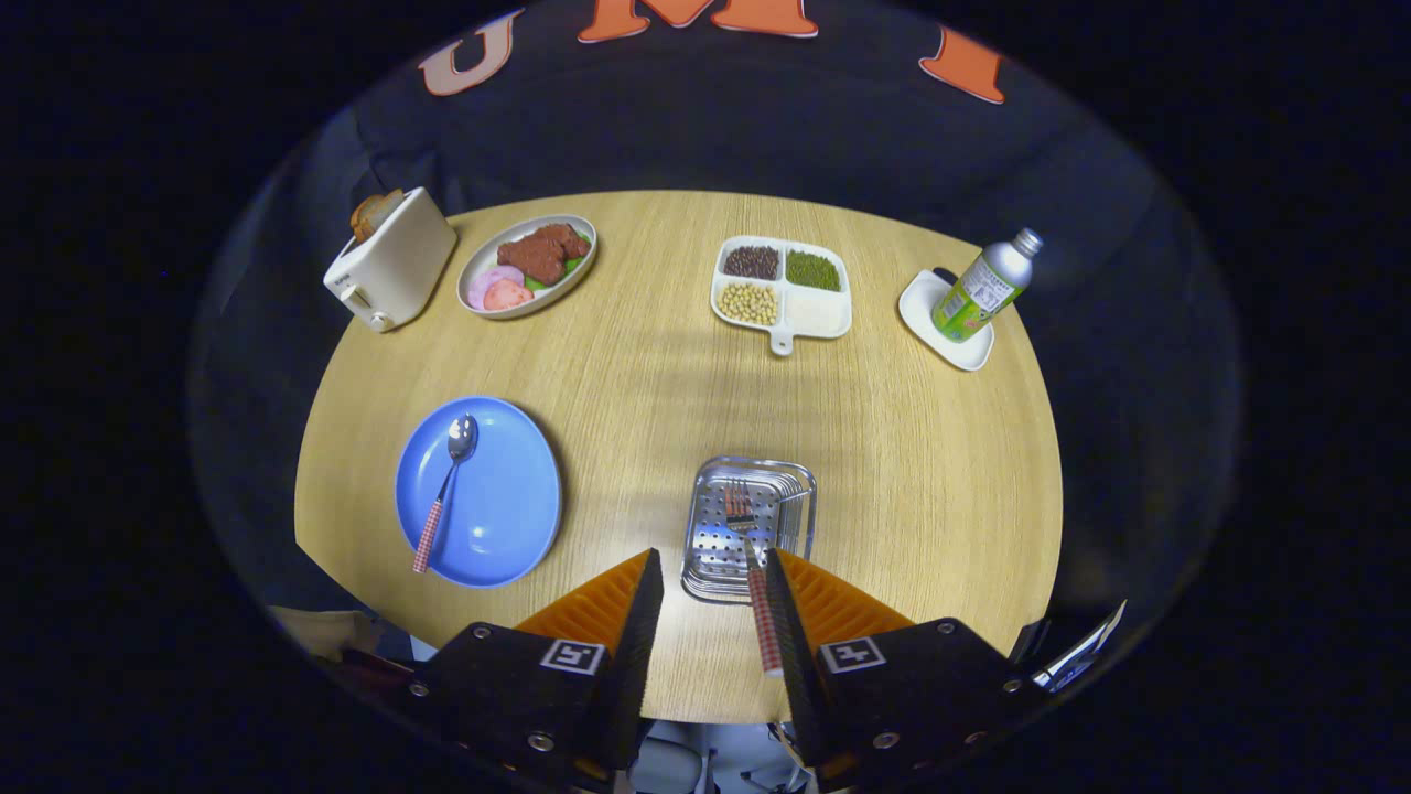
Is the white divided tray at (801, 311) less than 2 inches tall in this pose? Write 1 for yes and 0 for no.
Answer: 1
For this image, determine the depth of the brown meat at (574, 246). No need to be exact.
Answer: ~15 inches
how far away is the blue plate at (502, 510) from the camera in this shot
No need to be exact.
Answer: ~11 inches
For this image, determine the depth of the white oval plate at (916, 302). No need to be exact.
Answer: ~15 inches
